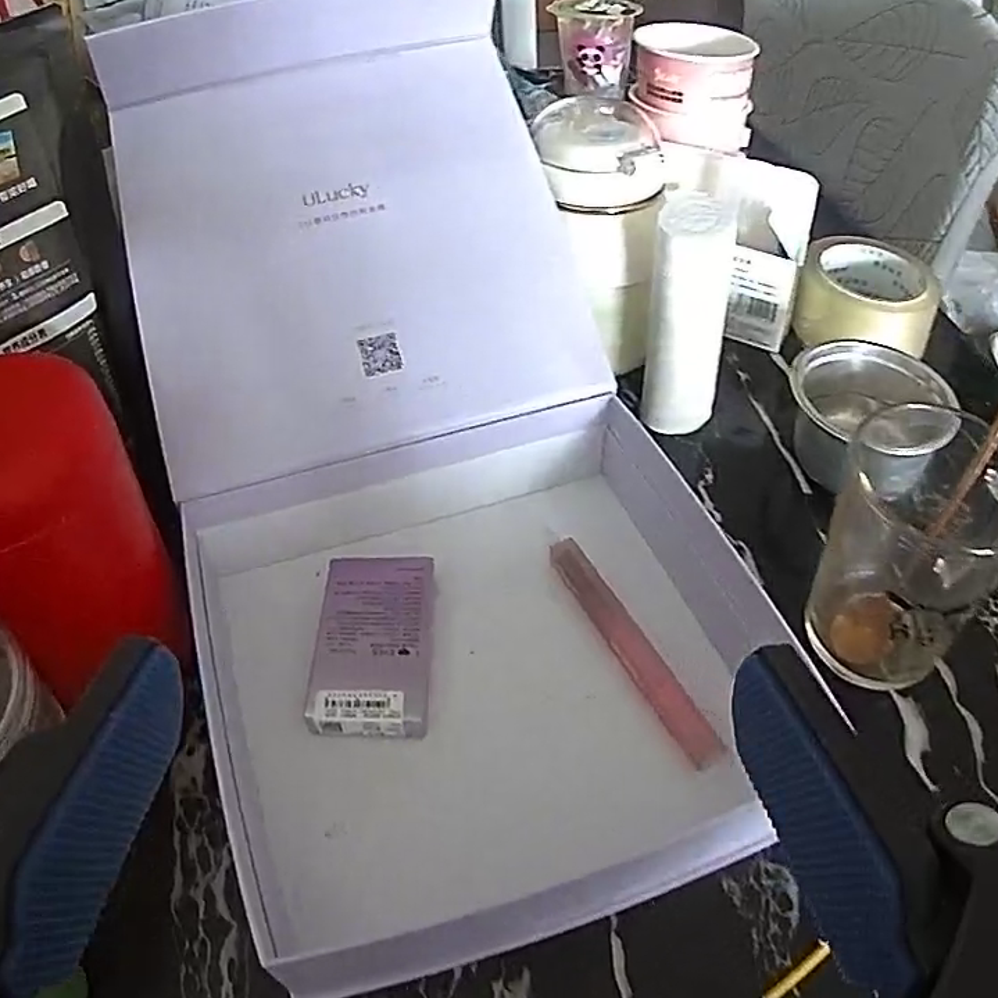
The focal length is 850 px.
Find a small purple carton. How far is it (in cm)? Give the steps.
Pixel: (374, 650)
Edge pixels: (313, 643), (432, 649)
Size in pixels = √((432 − 313)² + (649 − 643)²) = 119 px
Actual size ≈ 5.3 cm
Distance from the camera = focal length × actual size / size in pixels = 850 × 5.3 / 119 = 37.9 cm
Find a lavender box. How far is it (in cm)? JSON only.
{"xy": [454, 814], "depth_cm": 31.7}
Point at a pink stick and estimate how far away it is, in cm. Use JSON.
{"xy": [635, 654], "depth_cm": 36.0}
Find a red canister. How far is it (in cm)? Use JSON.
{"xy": [10, 508], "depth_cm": 27.0}
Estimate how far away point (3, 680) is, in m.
0.25
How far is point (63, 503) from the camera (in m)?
0.28
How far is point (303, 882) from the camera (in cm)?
29.6
